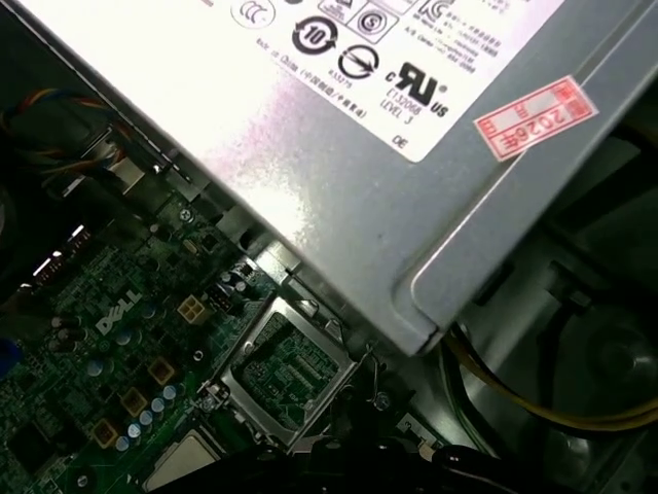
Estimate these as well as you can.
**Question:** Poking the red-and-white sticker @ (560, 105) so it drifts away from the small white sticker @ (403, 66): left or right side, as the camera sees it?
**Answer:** Left

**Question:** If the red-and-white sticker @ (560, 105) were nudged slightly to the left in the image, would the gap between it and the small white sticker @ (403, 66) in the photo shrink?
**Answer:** Yes

